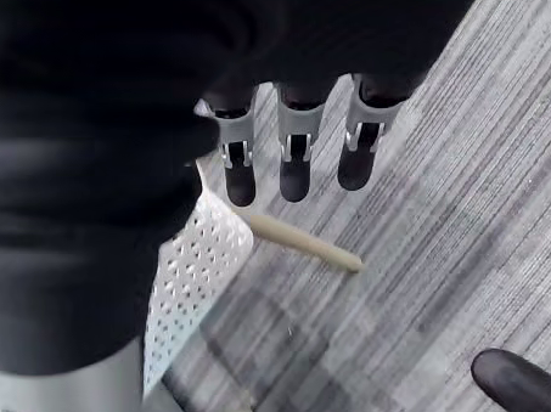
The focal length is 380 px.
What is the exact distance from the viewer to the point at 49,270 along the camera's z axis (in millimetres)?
51

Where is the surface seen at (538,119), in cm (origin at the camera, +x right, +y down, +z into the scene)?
(35.8, -11.5, 59.3)

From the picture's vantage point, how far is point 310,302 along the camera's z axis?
637mm

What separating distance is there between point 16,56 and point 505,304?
0.635 m

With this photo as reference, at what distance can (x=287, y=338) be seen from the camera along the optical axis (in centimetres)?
63.4

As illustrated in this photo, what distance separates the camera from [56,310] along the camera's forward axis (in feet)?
0.181

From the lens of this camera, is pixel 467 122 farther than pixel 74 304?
Yes

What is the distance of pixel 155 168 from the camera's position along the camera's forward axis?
5.6 centimetres

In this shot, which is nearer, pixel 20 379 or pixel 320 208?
pixel 20 379

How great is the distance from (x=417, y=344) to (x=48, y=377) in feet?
1.962

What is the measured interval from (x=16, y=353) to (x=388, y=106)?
135mm

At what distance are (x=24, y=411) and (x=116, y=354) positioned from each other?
2.0 centimetres

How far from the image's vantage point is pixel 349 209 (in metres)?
0.648

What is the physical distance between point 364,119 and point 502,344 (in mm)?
526

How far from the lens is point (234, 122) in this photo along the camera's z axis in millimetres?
155

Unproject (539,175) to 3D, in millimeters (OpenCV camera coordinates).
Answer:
(356, -38, 577)

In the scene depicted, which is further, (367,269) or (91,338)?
(367,269)

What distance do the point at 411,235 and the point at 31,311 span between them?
60.7 centimetres

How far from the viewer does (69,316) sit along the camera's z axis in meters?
0.057

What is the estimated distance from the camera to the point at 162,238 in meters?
0.063

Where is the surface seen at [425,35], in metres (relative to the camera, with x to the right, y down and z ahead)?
(0.031, -0.036, 0.091)
